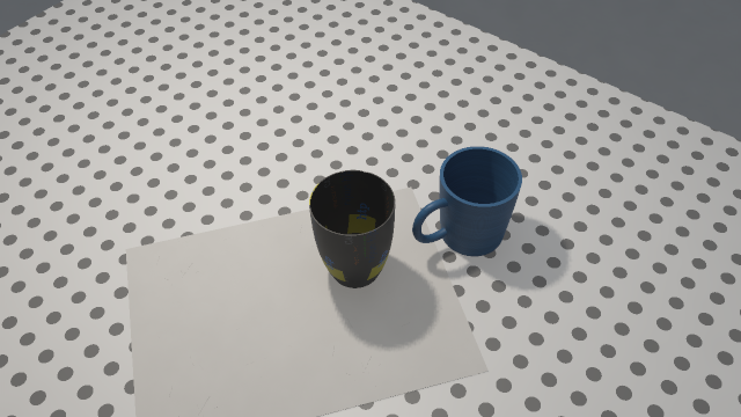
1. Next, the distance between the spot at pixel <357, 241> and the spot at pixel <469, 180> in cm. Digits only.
19.3
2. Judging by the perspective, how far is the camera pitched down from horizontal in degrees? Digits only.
50
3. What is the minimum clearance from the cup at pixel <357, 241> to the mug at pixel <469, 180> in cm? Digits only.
2.3
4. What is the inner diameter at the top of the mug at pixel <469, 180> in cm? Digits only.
8.1
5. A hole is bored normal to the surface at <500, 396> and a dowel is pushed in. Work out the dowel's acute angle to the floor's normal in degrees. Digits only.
0
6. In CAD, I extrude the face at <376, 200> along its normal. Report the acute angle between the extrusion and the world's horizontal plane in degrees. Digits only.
3
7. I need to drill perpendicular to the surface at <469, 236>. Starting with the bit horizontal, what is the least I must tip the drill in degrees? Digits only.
5
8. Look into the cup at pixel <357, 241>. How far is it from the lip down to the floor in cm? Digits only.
11.5
